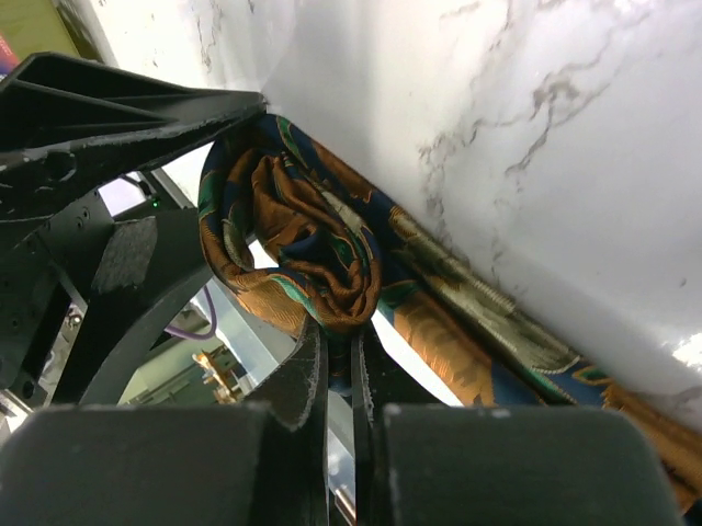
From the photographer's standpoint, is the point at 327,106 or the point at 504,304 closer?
the point at 504,304

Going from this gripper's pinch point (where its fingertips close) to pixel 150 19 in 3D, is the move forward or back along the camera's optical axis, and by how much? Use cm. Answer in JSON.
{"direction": "forward", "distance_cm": 8.5}

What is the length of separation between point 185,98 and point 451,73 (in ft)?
0.366

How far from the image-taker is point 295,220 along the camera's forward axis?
0.143 meters

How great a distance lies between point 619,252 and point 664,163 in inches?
0.80

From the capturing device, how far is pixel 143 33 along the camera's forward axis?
258 millimetres

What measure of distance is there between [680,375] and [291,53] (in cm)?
13.7

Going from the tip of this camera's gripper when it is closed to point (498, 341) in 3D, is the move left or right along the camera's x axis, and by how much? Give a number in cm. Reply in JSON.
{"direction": "right", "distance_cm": 4.3}

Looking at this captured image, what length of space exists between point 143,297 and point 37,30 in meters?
0.326

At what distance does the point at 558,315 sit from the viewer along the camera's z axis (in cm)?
10.5

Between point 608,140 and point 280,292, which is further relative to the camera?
point 280,292

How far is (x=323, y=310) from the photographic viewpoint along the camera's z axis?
0.121 meters

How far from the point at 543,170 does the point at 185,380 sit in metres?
4.630

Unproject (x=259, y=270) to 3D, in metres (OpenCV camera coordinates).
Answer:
(-0.028, 0.002, 0.133)

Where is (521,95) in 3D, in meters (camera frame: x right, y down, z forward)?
(0.033, -0.033, 0.082)

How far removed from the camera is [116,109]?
14.6 centimetres

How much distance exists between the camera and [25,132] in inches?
5.39

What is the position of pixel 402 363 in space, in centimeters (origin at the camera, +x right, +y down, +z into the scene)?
(2.4, 4.5, 19.6)

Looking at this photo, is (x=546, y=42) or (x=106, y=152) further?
(x=106, y=152)

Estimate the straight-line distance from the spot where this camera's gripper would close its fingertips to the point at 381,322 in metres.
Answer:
0.045

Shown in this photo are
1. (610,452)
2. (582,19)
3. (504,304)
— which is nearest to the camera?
(610,452)

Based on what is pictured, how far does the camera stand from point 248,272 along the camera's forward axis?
0.444ft

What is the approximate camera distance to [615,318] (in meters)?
0.092

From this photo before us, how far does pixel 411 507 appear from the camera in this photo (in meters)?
0.030

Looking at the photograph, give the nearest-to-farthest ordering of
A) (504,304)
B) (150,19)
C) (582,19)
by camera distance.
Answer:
1. (582,19)
2. (504,304)
3. (150,19)

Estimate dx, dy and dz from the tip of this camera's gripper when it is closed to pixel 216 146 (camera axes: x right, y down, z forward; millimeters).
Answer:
(-49, -66, 15)

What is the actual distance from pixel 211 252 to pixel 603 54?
117 mm
